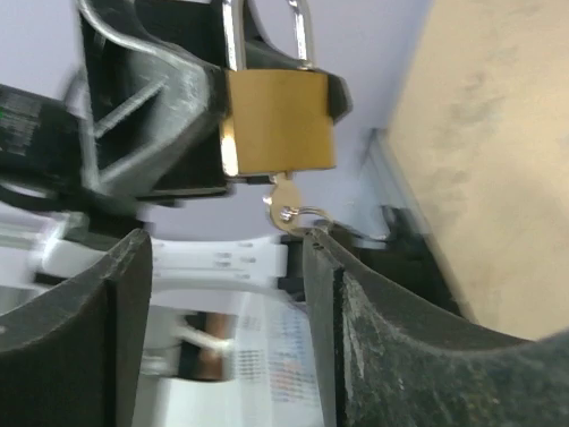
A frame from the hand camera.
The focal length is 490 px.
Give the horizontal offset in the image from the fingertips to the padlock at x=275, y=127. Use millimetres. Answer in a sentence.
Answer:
The lateral shift required before the jaws line up with the padlock at x=275, y=127 is 14 millimetres right.
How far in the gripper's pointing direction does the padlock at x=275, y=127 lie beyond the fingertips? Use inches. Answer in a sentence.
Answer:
For the fingertips to be even with the padlock at x=275, y=127, the arm must advance 0.9 inches.
